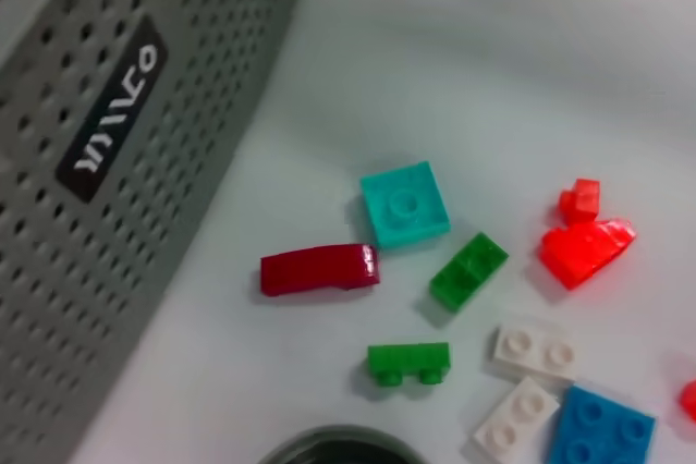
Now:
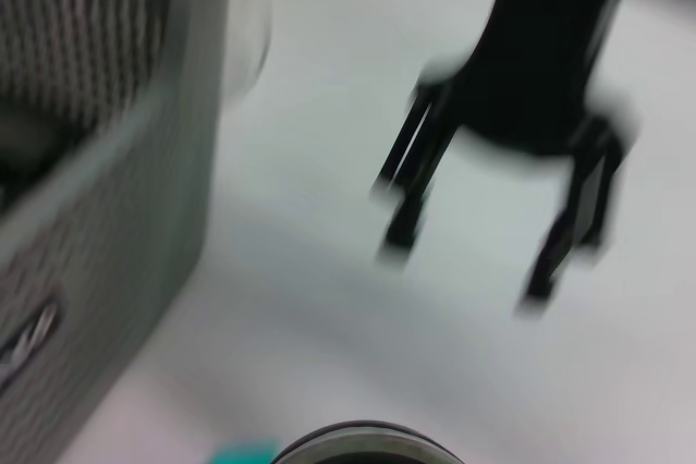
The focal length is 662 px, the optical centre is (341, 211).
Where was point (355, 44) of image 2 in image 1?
out of view
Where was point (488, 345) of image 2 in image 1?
[666, 13]
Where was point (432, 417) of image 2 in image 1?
[606, 105]
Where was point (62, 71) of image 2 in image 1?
out of view
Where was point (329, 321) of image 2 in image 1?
[465, 21]
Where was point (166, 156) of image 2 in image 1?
out of view
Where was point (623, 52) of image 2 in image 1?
out of view
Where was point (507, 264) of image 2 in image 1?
out of view
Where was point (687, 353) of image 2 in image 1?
out of view
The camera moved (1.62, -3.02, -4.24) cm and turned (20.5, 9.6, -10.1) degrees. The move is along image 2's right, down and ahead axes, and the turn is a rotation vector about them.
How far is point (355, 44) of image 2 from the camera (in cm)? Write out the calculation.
Match in image 1: out of view, so can't triangulate
Depth ≈ 60.4 cm
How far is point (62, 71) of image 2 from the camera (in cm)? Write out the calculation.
Match in image 1: out of view, so can't triangulate
Depth ≈ 39.3 cm
